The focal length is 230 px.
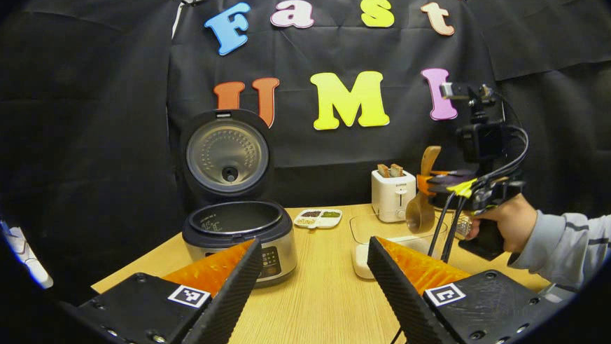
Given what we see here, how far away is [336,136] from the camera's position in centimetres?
92.4

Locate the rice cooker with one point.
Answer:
(242, 237)

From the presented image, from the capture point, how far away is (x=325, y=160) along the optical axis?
94.1 centimetres

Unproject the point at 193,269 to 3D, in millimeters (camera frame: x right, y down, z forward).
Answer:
(-63, 64, 104)

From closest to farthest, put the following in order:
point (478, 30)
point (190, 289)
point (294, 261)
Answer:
point (190, 289), point (294, 261), point (478, 30)

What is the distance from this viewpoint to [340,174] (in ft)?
3.110

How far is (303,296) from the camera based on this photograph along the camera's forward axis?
1.191ft

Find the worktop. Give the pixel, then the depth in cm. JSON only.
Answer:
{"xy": [322, 303], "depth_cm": 33.7}

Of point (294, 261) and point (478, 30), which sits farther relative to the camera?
point (478, 30)

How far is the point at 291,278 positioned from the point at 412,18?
1.307 m

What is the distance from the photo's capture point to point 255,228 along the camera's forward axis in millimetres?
384

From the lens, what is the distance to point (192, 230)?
0.384 m

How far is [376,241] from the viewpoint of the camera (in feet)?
0.469

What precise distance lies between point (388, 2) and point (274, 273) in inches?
53.70

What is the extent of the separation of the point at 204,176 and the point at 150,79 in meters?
0.712

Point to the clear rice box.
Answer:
(397, 233)

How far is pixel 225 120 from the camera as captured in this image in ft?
1.527

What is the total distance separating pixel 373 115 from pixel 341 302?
815 mm

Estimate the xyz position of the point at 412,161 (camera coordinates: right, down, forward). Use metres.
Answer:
(0.466, -0.042, 0.896)

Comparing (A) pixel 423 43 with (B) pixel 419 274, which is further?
(A) pixel 423 43
